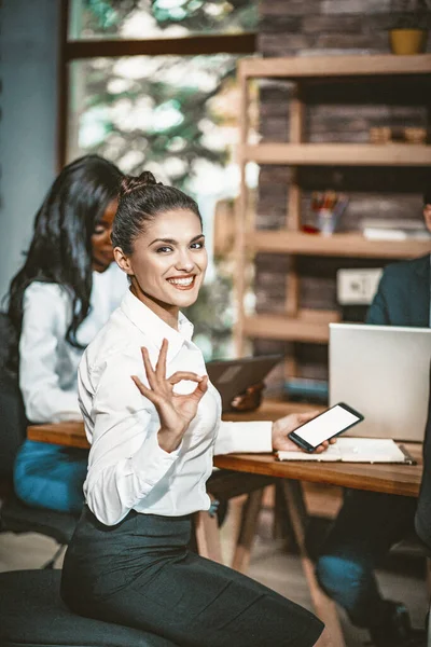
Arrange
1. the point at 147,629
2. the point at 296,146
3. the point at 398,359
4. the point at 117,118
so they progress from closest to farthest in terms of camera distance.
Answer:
the point at 147,629, the point at 398,359, the point at 296,146, the point at 117,118

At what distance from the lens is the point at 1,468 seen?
280cm

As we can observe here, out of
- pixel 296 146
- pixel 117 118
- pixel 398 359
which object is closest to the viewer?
pixel 398 359

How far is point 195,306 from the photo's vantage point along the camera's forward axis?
204 inches

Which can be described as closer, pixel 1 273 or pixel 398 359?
pixel 398 359

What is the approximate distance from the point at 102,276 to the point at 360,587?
51.6 inches

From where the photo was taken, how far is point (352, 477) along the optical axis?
221 cm

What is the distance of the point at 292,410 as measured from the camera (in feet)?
9.75

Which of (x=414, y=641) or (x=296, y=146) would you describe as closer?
(x=414, y=641)

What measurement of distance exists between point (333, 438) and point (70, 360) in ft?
3.12

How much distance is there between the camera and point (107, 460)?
172 cm

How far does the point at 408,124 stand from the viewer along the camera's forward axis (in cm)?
451

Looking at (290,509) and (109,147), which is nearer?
(290,509)

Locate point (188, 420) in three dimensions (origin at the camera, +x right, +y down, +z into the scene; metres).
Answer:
(-0.05, 0.17, 1.68)

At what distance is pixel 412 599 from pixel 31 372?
5.46ft

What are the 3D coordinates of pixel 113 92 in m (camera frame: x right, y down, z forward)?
(-0.58, -1.31, 5.30)

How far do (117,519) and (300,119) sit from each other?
10.4 feet

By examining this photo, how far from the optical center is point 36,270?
2965mm

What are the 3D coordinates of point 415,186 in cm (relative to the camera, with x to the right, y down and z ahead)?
(96, -66, 451)

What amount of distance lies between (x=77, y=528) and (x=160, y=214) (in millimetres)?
638

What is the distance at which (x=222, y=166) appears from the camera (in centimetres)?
508

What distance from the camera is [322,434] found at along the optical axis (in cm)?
235

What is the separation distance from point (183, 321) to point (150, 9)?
360 cm
